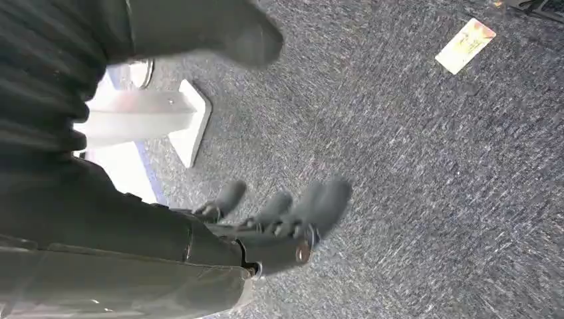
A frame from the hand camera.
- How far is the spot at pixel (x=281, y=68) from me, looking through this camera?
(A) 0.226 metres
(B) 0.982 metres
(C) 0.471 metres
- (B)
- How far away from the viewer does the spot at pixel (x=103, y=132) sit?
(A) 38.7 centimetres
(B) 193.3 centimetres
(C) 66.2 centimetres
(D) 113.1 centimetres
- (D)
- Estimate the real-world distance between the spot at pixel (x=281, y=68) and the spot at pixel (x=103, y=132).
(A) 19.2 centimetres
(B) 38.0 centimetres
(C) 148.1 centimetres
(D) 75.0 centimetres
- (D)
